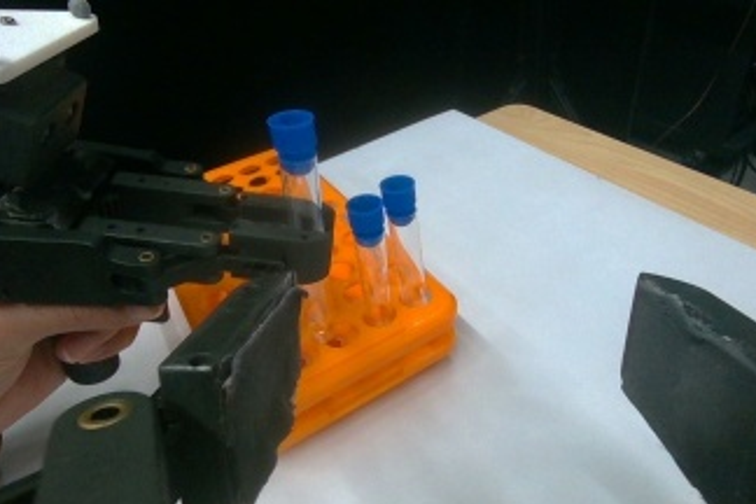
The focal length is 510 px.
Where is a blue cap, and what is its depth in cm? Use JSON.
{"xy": [367, 218], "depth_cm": 21.7}
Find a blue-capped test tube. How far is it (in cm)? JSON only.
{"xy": [397, 187], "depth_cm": 22.8}
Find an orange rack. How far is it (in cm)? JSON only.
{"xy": [369, 355], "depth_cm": 24.8}
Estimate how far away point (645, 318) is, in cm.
9.1
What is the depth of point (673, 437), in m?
0.084
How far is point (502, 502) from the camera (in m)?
0.233
